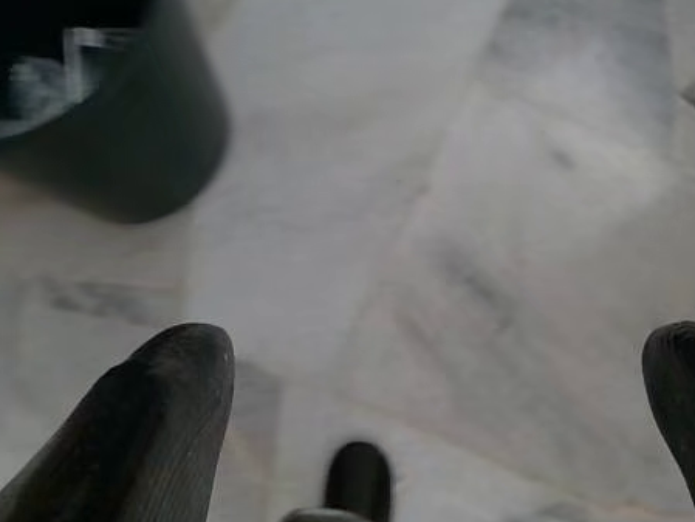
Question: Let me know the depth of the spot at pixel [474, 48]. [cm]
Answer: 73.9 cm

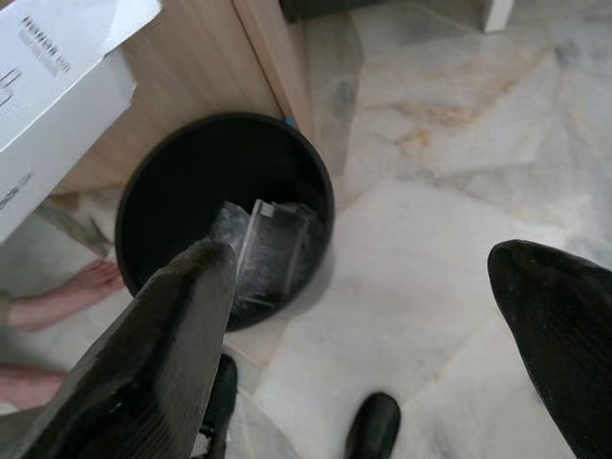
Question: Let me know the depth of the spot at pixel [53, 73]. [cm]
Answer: 29.6 cm

